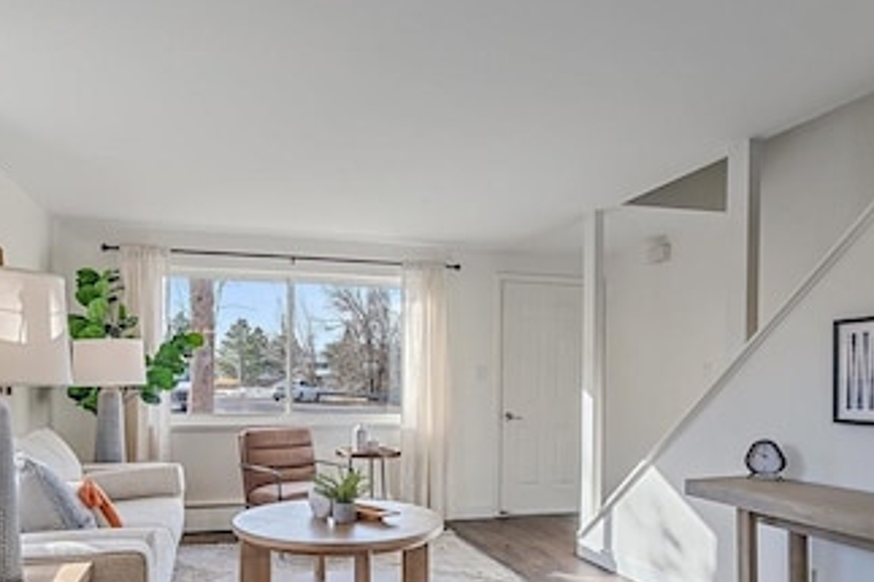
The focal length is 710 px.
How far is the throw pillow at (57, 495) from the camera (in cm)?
252.1
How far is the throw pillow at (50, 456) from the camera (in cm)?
355.6
